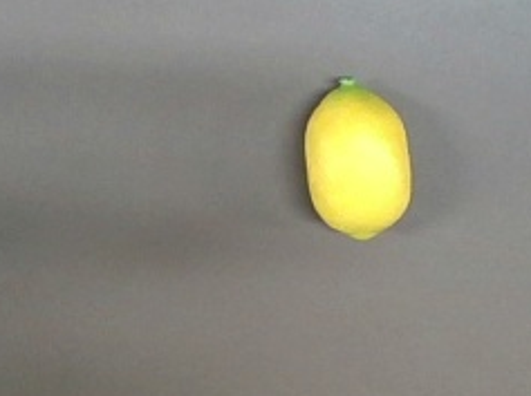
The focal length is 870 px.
<question>If you kept only the pixel columns with index below width / 2, would the lemon at (359, 155) still be visible?</question>
<answer>No.</answer>
<question>If an object sitting exactly at the photo's centre swapped places with the lemon at (359, 155), which way would the lemon at (359, 155) move, right or left?</question>
<answer>Left.</answer>
